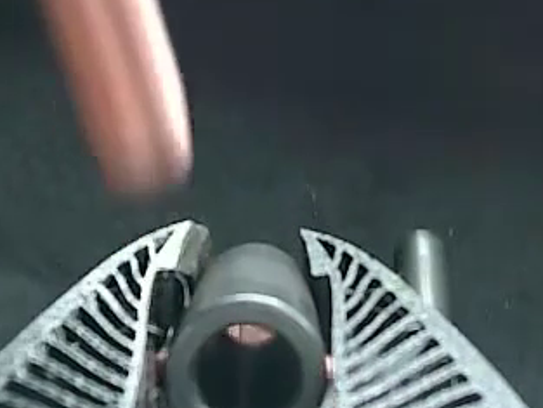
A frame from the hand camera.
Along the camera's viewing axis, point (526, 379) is 24 cm out.
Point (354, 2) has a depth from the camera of 39 cm.
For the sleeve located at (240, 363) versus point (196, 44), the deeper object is point (196, 44).
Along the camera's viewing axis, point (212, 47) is 37 cm out.
